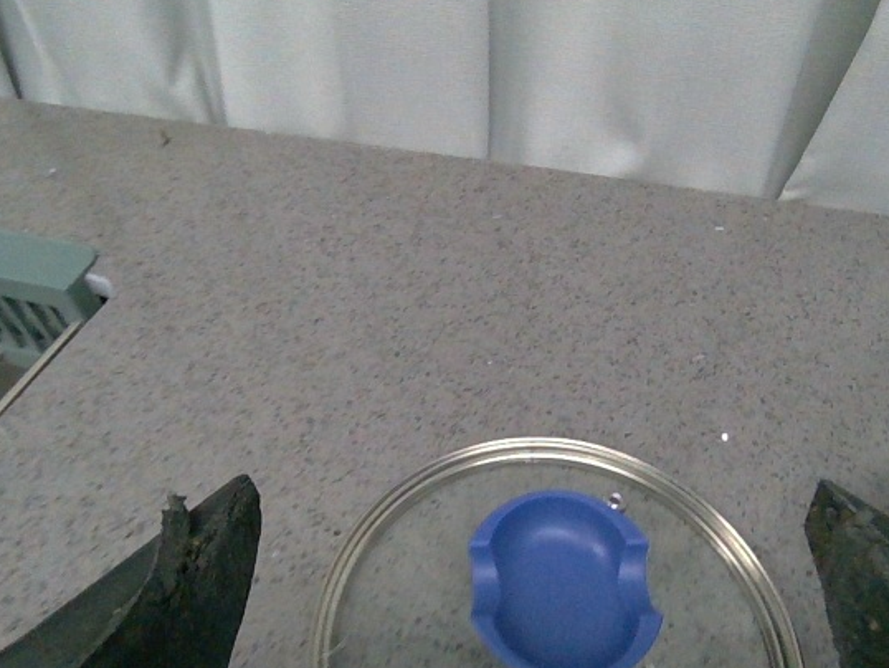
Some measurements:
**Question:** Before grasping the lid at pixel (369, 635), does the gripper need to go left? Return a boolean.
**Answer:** True

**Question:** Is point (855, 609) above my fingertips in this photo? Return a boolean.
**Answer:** False.

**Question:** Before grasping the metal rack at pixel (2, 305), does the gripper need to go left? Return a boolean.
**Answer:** True

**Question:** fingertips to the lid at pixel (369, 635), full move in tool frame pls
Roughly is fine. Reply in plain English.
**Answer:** The fingertips will meet the lid at pixel (369, 635) after a gripper-frame move of 0.04 meters to the left, 0.13 meters down and 0.08 meters forward.

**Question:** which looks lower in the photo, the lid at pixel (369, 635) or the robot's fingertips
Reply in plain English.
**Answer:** In the photo, the lid at pixel (369, 635) appears lower than the robot's fingertips.

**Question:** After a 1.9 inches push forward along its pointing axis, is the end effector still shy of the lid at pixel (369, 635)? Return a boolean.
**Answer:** True

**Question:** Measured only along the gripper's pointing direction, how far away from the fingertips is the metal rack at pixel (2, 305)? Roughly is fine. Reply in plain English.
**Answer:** For the fingertips to be even with the metal rack at pixel (2, 305), the arm must advance 0.28 meters.

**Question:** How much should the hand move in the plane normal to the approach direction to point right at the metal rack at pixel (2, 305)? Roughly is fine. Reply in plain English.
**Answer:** The alignment correction needed for the metal rack at pixel (2, 305) in the tool frame is 0.28 meters to the left and 0.09 meters down.

